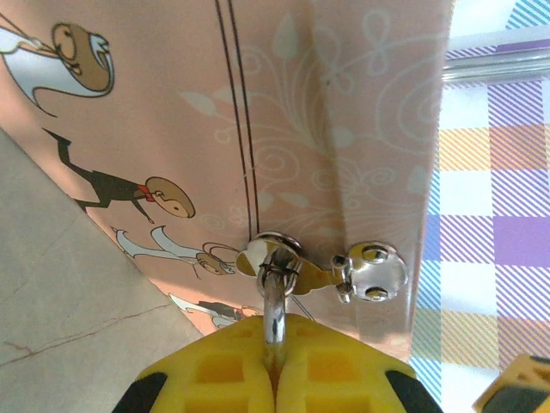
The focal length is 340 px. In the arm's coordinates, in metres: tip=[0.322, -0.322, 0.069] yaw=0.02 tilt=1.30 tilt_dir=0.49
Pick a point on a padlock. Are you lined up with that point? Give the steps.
Padlock: pixel (273, 303)
Where the gripper would land, going straight down: (127, 318)
Offset right in the picture ≈ -0.020 m (as if seen from straight overhead; perspective puts the point's pixel right of the landing spot)
Offset up in the picture ≈ 0.015 m
Picture right, in the arm's axes = (cos(yaw), sin(yaw)) = (cos(0.02), sin(0.02)) = (1.000, 0.020)
Picture up, in the arm's axes = (-sin(yaw), cos(yaw)) = (-0.020, 1.000)
Move = offset right · picture right + offset up · picture up = -0.020 · (1.000, 0.020) + 0.015 · (-0.020, 1.000) = (-0.020, 0.015) m
New position = tip + move = (0.322, -0.322) + (-0.020, 0.015) = (0.302, -0.307) m
Distance to move = √((-0.020)² + 0.015²) = 0.025 m
Lined up (within 0.02 m)? 0.025 ≥ 0.02, so no
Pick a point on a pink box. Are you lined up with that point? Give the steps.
Pink box: pixel (344, 129)
Where the gripper would land, going straight down: (127, 318)
Offset right in the picture ≈ -0.032 m (as if seen from straight overhead; perspective puts the point's pixel right of the landing spot)
Offset up in the picture ≈ 0.049 m
Picture right, in the arm's axes = (cos(yaw), sin(yaw)) = (cos(0.02), sin(0.02)) = (1.000, 0.020)
Picture up, in the arm's axes = (-sin(yaw), cos(yaw)) = (-0.020, 1.000)
Move = offset right · picture right + offset up · picture up = -0.032 · (1.000, 0.020) + 0.049 · (-0.020, 1.000) = (-0.033, 0.048) m
New position = tip + move = (0.322, -0.322) + (-0.033, 0.048) = (0.289, -0.274) m
Distance to move = √((-0.033)² + 0.048²) = 0.058 m
Lined up (within 0.02 m)? 0.058 ≥ 0.02, so no
